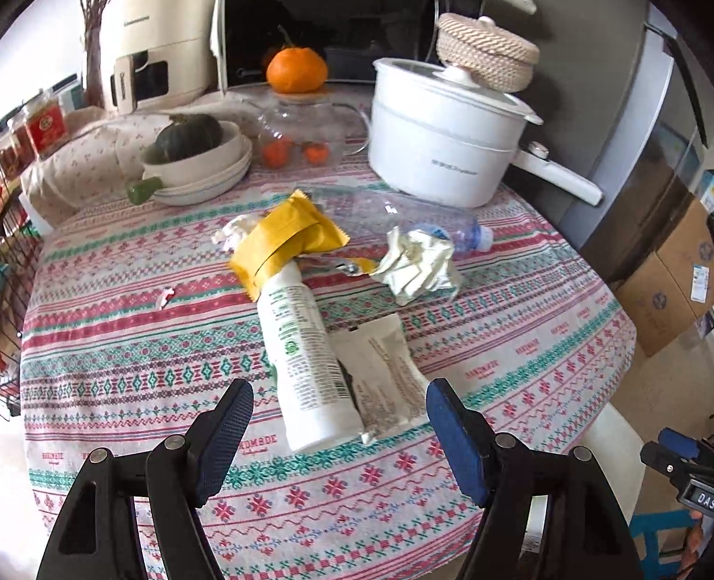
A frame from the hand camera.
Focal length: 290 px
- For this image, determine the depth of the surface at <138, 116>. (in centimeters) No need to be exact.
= 34
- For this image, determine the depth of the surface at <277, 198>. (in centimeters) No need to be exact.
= 37
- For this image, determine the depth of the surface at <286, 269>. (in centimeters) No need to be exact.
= 24
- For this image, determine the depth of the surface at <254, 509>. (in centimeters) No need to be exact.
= 15
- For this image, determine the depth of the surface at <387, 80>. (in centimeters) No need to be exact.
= 30
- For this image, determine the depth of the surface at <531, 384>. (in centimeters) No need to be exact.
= 25
